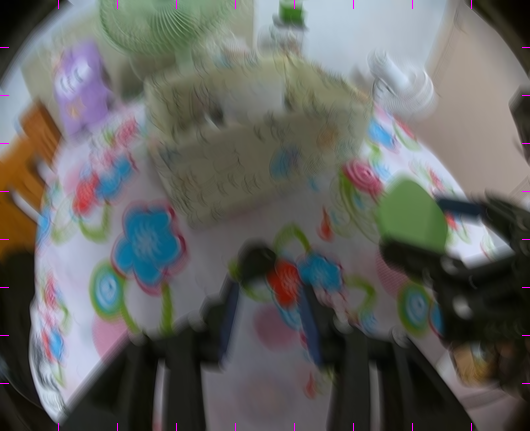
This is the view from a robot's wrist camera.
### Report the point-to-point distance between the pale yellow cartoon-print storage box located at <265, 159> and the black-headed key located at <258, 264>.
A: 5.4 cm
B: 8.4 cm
B

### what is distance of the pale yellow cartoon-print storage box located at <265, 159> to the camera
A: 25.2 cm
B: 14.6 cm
B

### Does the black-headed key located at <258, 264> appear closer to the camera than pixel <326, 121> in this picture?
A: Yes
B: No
B

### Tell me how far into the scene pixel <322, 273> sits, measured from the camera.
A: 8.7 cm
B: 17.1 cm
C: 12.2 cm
B

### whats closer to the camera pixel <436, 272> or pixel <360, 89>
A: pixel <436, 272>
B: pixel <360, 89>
A

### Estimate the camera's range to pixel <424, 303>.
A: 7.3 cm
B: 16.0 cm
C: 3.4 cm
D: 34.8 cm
B

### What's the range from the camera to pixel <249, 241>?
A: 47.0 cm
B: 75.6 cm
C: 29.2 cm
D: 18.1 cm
D

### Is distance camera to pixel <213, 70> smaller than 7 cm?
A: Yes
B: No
B

